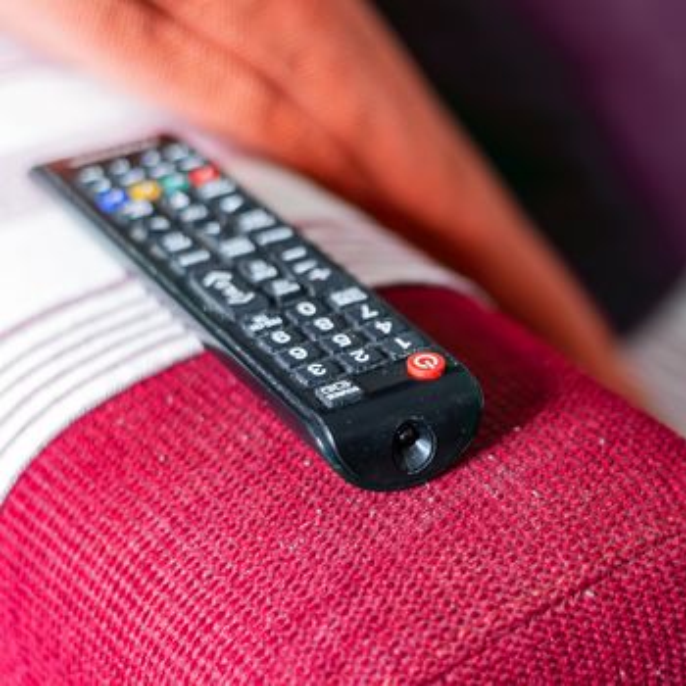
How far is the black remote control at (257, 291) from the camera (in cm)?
75.9
